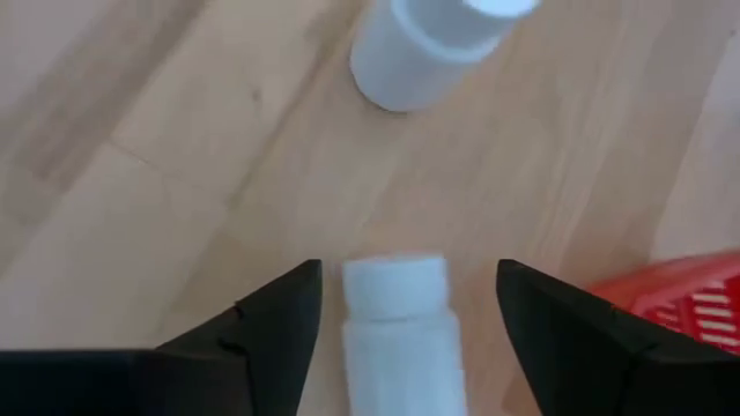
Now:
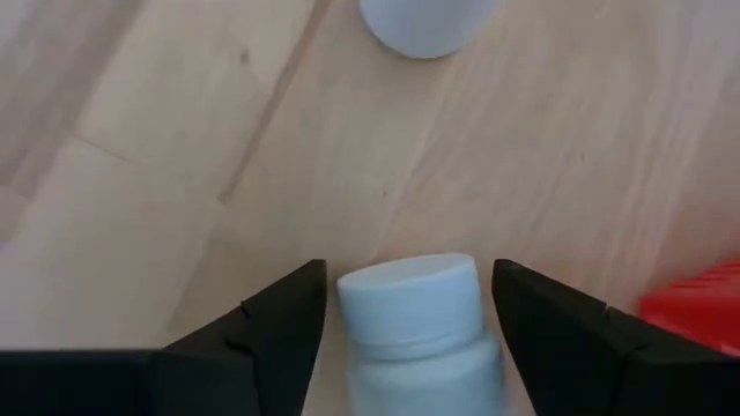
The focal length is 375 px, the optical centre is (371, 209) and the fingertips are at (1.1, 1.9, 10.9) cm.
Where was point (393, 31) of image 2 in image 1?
[378, 88]
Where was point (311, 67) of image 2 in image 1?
[308, 108]
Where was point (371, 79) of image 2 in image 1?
[354, 122]
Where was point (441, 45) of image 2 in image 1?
[412, 103]
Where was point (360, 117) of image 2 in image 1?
[343, 150]
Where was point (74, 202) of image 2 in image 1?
[102, 199]
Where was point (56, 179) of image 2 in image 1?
[88, 178]
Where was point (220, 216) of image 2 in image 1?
[224, 219]
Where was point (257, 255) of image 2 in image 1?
[253, 252]
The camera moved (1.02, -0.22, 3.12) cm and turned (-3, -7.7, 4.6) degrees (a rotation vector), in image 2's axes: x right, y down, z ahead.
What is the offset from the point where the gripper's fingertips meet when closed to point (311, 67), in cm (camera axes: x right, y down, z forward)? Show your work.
In image 1: (308, 108)
Lens distortion: small
With the camera's turn undone = (308, 108) rotated by (3, 7.7, -4.6) degrees = (350, 92)
Disparity in x = 350 - 311 = 39 px
Pixels from centre = 350 - 371 = -21 px
Depth = (focal length * move right - pixels from centre * move ahead) / disparity = (375 * 1.02 - (-21) * 3.12) / 39 = (382.5 - (-65.52)) / 39 = 448.02 / 39 = 11.5 cm
Right of the camera = (x - centre x) * depth / focal length = (311 - 371) * 11.5 / 375 = -1.8 cm
Down from the camera = (y - centre y) * depth / focal length = (67 - 209) * 11.5 / 375 = -4.4 cm
From the fingertips = (right, down, depth) - fingertips = (-1.8, -4.4, 11.5) - (1.1, 1.9, 10.9) = (-2.9, -6.3, 0.6) cm
Between the fingers? no
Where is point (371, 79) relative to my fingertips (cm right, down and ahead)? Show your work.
In image 1: (354, 122)
Lens distortion: small
With the camera's turn undone = (354, 122) rotated by (3, 7.7, -4.6) degrees = (397, 100)
Disparity in x = 397 - 371 = 26 px
Pixels from centre = 397 - 371 = 26 px
Depth = (focal length * move right - pixels from centre * move ahead) / disparity = (375 * 1.02 - 26 * 3.12) / 26 = (382.5 - 81.12) / 26 = 301.38 / 26 = 11.6 cm
Right of the camera = (x - centre x) * depth / focal length = (371 - 371) * 11.6 / 375 = 0.0 cm
Down from the camera = (y - centre y) * depth / focal length = (79 - 209) * 11.6 / 375 = -4.0 cm
From the fingertips = (right, down, depth) - fingertips = (0.0, -4.0, 11.6) - (1.1, 1.9, 10.9) = (-1.1, -5.9, 0.7) cm
Between the fingers? no
